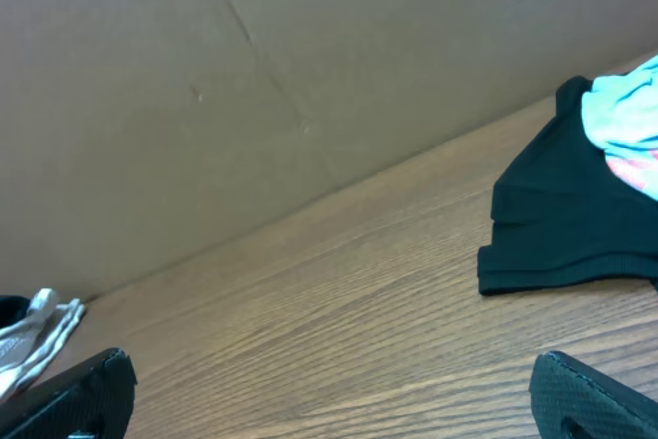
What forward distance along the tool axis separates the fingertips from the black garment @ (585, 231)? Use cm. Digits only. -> 21.8
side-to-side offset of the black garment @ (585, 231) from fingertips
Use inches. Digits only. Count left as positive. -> -7.5
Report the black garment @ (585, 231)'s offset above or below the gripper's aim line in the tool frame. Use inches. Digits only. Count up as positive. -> -2.8
